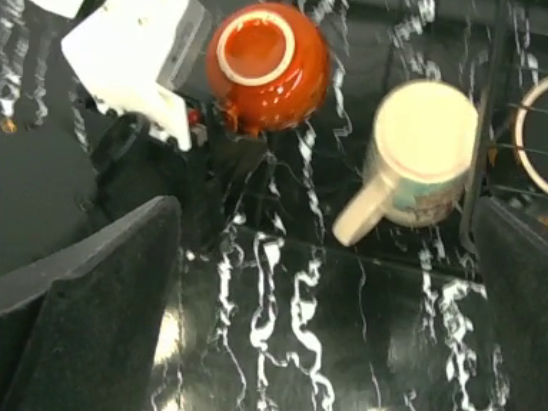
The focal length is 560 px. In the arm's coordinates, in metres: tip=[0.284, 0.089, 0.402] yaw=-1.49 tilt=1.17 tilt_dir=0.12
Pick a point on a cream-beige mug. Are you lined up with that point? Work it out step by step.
Cream-beige mug: pixel (417, 173)
Going straight down, the gripper lands at: (368, 283)
Gap right in the image ≈ 0.039 m
Gap up in the image ≈ 0.063 m
Image right, in the arm's axes = (cos(yaw), sin(yaw)) = (cos(-1.49), sin(-1.49)) = (0.081, -0.997)
Image up, in the arm's axes = (-sin(yaw), cos(yaw)) = (0.997, 0.081)
Move = gap right * image right + gap up * image up = 0.039 * (0.081, -0.997) + 0.063 * (0.997, 0.081) = (0.066, -0.034) m
Goal = tip + move = (0.284, 0.089) + (0.066, -0.034) = (0.350, 0.055) m
Distance to move = sqrt(0.066^2 + (-0.034)^2) = 0.074 m
Lined up (within 0.02 m)? 0.074 >= 0.02, so no
